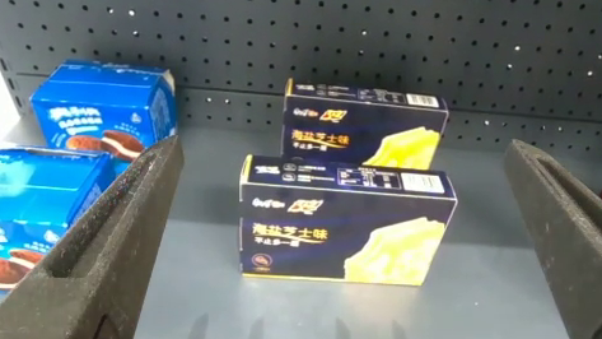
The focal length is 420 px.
The cracker box located at (349, 125) — depth in inches? Number only.
Answer: 16
The navy biscuit box located at (343, 222) — depth in inches? Number only.
Answer: 13
The navy biscuit box located at (343, 222) — real length in inches? Number only.
Answer: 6
